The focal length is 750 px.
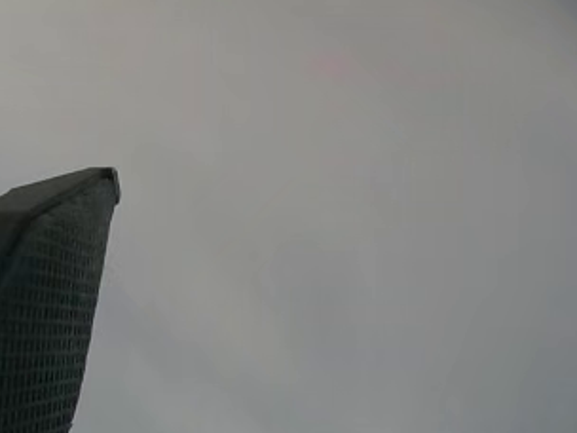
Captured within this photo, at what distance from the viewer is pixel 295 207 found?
24.1 centimetres

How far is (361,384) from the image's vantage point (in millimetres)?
218

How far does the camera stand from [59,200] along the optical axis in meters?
0.09

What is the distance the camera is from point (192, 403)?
0.666 ft

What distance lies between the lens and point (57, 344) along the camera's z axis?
0.278 feet

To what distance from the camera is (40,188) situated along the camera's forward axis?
92mm

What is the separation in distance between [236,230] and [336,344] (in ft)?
0.15

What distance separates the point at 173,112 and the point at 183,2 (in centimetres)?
5.0

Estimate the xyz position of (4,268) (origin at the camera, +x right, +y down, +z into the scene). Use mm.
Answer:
(-27, 5, 72)

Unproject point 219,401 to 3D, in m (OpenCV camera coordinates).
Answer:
(-0.018, 0.048, 0.205)

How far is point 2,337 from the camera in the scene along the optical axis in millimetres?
71

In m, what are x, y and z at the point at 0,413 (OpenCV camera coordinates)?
(-0.026, 0.018, 0.071)

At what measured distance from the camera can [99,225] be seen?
0.10 meters

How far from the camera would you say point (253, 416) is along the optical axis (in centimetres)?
20.6
